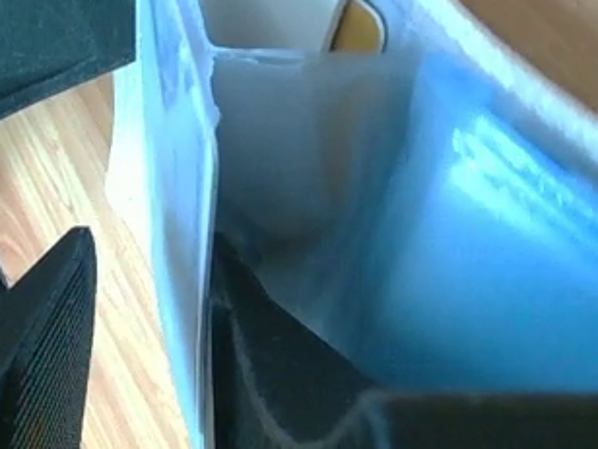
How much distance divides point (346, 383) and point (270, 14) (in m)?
0.069

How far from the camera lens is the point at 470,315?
106 mm

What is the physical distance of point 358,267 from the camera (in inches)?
4.83

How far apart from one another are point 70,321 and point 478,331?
5.2 cm

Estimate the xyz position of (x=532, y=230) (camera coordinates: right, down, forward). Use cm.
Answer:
(2.5, 0.0, 9.7)

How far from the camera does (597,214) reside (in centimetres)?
9.1

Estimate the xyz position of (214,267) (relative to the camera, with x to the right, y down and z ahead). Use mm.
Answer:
(-12, 6, 121)

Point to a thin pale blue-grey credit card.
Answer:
[177, 127]

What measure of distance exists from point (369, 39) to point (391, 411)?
0.090 meters

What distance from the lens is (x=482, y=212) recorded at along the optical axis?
101mm

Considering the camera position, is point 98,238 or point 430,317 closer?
point 430,317

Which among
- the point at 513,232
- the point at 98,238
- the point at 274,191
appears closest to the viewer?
the point at 513,232

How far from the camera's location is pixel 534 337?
10.1 centimetres

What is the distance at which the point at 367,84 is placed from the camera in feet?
0.373

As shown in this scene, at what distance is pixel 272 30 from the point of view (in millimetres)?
131

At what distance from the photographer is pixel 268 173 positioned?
12.5 cm

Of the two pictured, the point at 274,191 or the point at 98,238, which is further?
the point at 98,238

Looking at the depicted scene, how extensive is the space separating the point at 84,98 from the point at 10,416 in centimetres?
14.6
